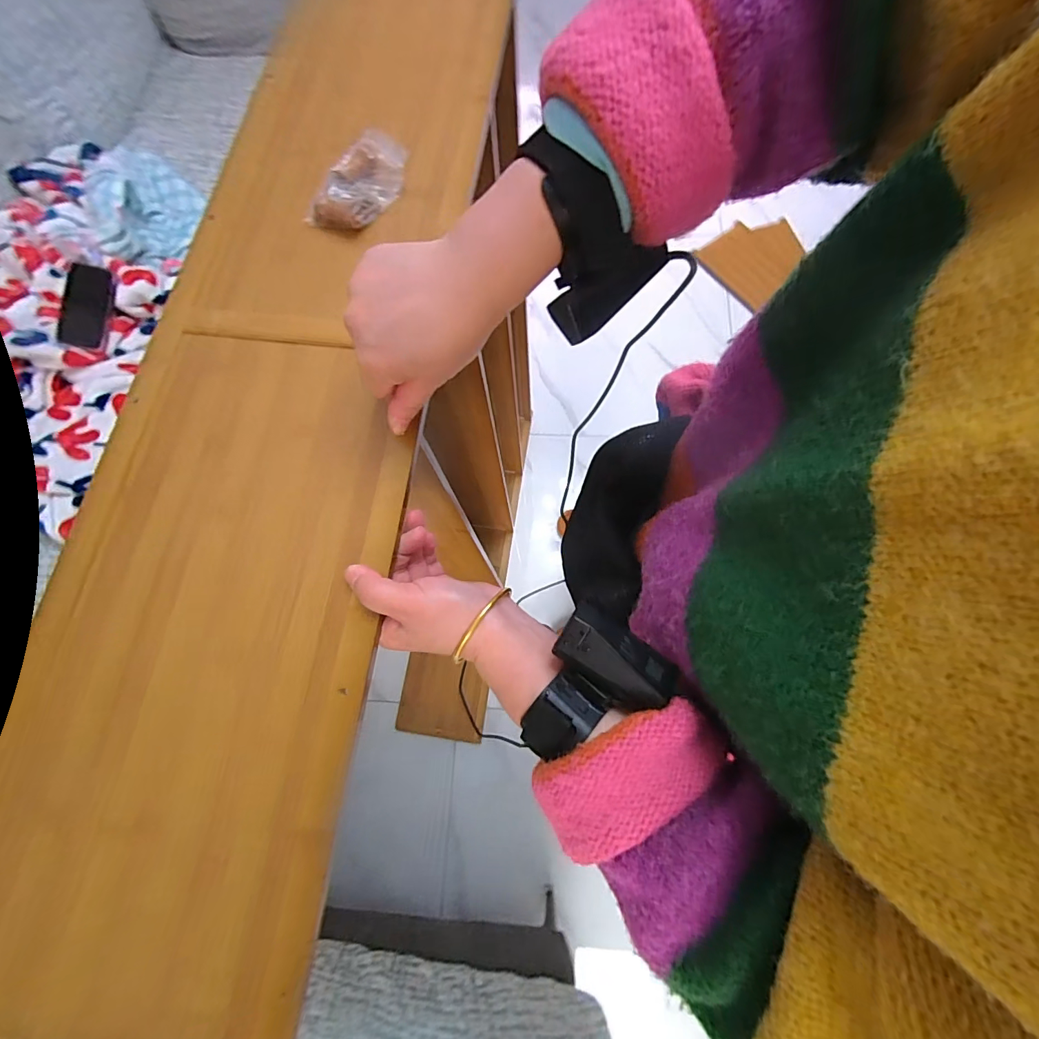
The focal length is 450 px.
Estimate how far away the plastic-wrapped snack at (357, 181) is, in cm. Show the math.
Opposite edges: (399, 144), (322, 229)
Physical size parallel to the image plane: about 9.8 cm
Apparent size = sqrt((399 - 322)^2 + (229 - 144)^2) = 115 px
Depth = focal length * physical size / apparent size = 450 * 9.8 / 115 = 38.3 cm
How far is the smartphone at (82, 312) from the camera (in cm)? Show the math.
Opposite edges: (95, 266), (79, 349)
Physical size parallel to the image plane: about 16.2 cm
Apparent size = sqrt((95 - 79)^2 + (349 - 266)^2) = 85 px
Depth = focal length * physical size / apparent size = 450 * 16.2 / 85 = 85.8 cm
